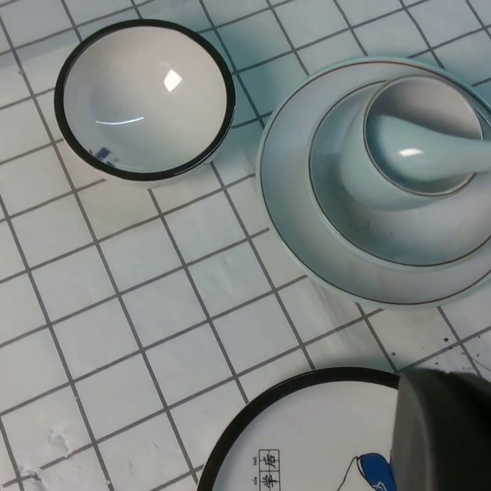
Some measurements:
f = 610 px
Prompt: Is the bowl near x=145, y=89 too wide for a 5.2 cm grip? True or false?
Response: True.

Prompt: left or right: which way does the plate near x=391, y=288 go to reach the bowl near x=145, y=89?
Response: Left.

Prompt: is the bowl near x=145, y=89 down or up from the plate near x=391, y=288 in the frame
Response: Up.

